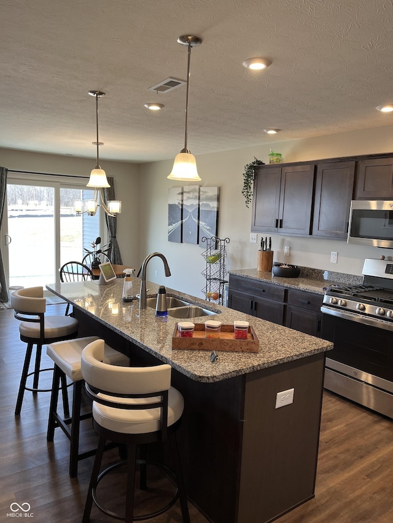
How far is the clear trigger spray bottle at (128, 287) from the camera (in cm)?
302.9
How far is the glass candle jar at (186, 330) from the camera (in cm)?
196.7
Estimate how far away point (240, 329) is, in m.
1.956
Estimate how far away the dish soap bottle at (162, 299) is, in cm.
253.9
